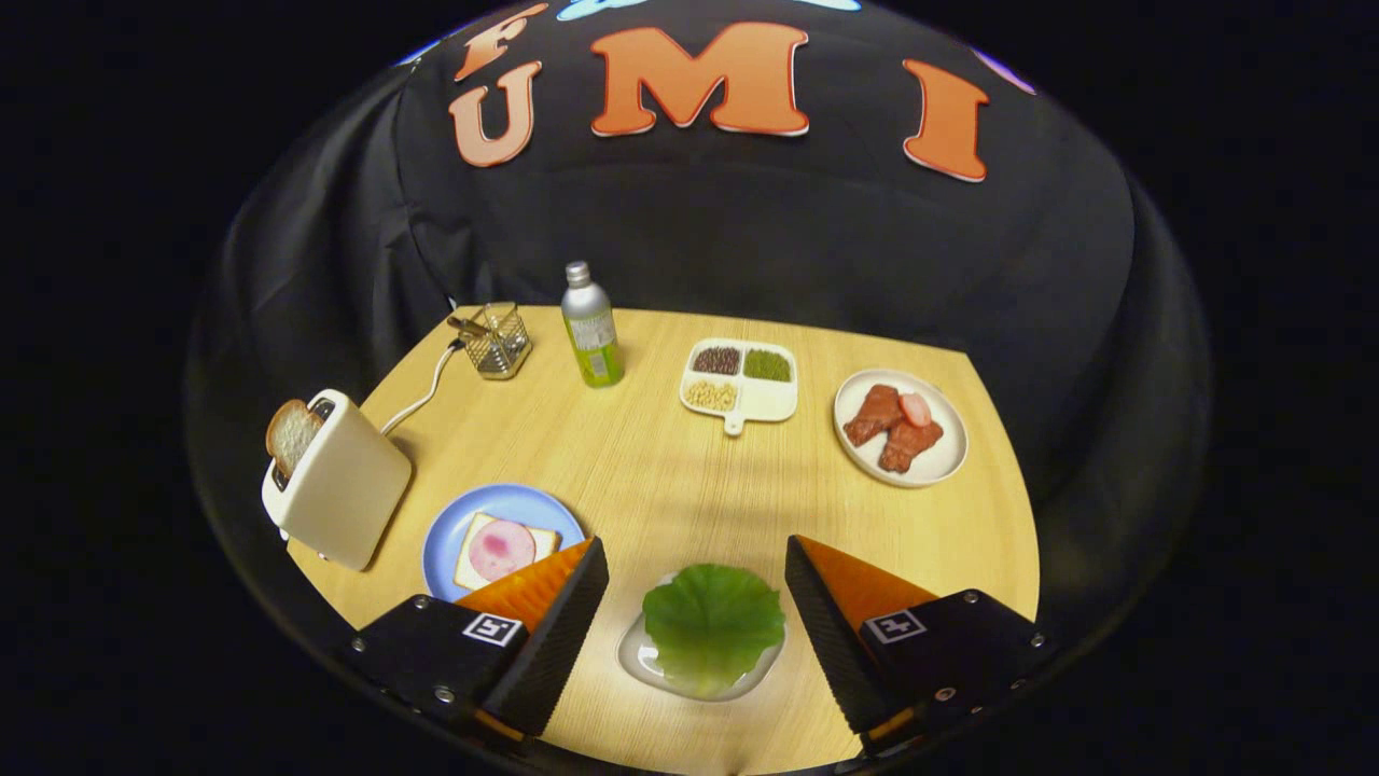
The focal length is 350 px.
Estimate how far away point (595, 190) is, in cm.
51.4
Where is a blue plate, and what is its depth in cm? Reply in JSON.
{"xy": [514, 502], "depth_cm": 34.5}
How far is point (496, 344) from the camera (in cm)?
47.2
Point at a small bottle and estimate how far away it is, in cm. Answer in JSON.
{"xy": [586, 308], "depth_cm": 40.0}
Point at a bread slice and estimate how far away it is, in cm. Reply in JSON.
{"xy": [547, 540], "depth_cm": 30.8}
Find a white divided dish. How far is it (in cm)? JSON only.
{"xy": [768, 397], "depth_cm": 47.2}
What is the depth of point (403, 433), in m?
0.432
